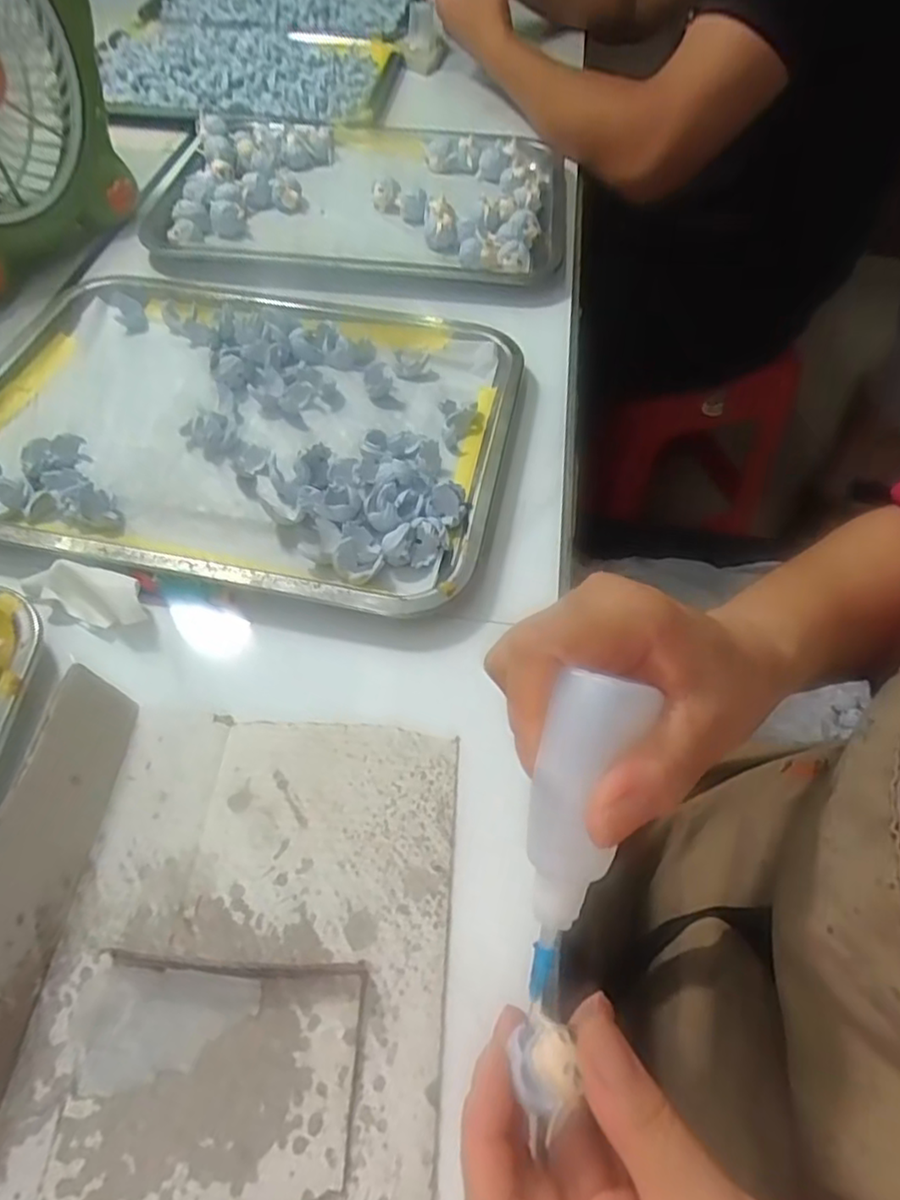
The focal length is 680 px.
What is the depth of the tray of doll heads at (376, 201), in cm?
61.0
